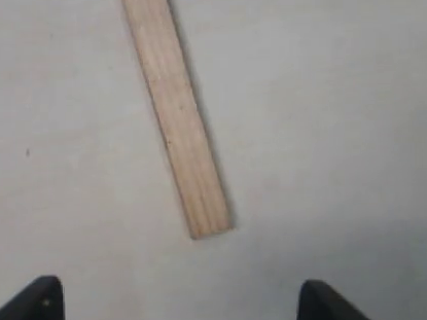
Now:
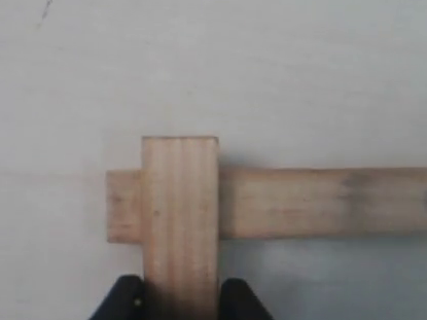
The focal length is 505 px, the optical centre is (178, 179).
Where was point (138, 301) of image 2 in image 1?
on the gripper
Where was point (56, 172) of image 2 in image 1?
out of view
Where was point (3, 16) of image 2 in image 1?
out of view
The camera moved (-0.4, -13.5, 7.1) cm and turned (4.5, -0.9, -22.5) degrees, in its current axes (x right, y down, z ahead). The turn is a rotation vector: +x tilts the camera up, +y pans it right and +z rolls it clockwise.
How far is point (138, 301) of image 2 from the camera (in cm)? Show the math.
In image 1: it moves with the camera, so can't triangulate
Depth ≈ 10.4 cm
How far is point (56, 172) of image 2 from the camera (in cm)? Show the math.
In image 1: out of view, so can't triangulate
Depth ≈ 13.8 cm
